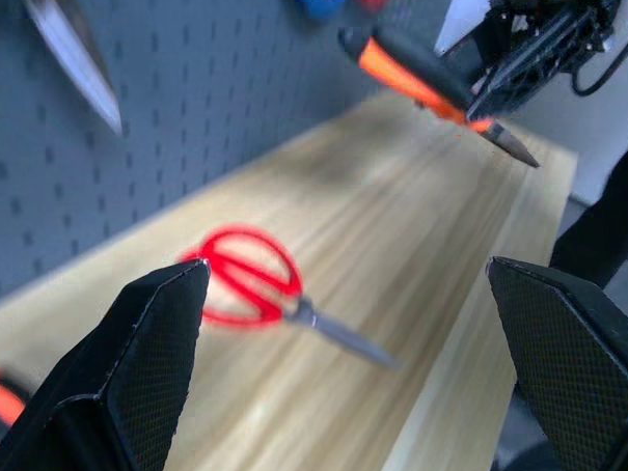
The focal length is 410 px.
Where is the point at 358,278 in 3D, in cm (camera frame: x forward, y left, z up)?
(32.1, -3.5, -3.4)

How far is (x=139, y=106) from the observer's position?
256 mm

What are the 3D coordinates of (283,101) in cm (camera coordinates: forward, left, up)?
(38.8, 2.9, 12.8)

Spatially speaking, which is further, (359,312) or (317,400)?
(359,312)

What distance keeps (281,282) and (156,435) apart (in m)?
0.227

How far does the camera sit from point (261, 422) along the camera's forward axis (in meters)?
0.228

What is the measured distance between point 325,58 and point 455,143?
0.215 m

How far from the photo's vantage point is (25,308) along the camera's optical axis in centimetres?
24.7

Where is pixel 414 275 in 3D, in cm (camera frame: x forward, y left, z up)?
(33.6, -8.2, -3.3)

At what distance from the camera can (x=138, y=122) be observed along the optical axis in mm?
262

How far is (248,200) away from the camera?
14.12 inches

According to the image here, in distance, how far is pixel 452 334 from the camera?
299mm

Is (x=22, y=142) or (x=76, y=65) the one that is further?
(x=22, y=142)

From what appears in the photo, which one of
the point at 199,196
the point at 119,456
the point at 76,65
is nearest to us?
the point at 119,456

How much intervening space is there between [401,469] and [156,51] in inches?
11.08

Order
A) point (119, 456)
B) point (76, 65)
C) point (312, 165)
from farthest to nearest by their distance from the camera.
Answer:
point (312, 165) → point (76, 65) → point (119, 456)

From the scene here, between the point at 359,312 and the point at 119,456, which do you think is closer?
the point at 119,456

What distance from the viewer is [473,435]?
0.815ft

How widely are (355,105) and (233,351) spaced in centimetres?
39.0

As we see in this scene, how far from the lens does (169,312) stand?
7.9cm

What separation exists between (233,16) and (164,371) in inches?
10.68

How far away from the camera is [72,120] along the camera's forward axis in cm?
22.3

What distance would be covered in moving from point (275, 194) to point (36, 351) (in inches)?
8.50
